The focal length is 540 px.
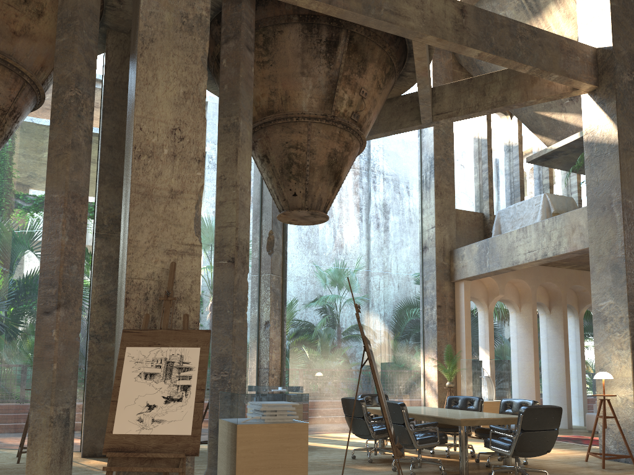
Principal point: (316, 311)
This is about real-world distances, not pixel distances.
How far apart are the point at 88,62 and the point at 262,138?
2.68 metres

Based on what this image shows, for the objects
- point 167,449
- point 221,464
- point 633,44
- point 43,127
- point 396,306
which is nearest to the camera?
point 167,449

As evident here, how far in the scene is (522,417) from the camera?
5.88 m

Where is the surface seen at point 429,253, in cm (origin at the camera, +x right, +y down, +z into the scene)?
(256, -130, 1241)

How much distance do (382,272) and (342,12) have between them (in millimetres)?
47705

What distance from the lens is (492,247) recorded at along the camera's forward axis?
11.1m

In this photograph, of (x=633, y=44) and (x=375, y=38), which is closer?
(x=375, y=38)

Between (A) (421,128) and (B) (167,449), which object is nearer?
(B) (167,449)

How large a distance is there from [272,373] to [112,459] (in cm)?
684

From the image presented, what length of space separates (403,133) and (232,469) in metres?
28.4

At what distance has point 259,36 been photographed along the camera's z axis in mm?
7566

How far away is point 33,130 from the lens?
39719mm

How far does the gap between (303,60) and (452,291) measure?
6.46 meters

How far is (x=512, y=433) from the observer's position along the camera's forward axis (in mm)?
7193

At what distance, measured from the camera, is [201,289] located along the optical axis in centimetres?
4487

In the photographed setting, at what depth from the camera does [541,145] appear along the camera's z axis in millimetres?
13982

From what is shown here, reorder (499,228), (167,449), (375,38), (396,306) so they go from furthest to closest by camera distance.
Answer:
(396,306) → (499,228) → (375,38) → (167,449)

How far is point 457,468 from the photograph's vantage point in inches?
281

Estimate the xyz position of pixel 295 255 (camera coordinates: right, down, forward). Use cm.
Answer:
(-210, -535, 5200)

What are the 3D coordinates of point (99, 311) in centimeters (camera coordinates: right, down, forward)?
(-316, 1, 793)

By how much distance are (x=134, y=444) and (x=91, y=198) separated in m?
55.3

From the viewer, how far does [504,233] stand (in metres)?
10.8

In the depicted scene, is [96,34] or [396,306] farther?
[396,306]
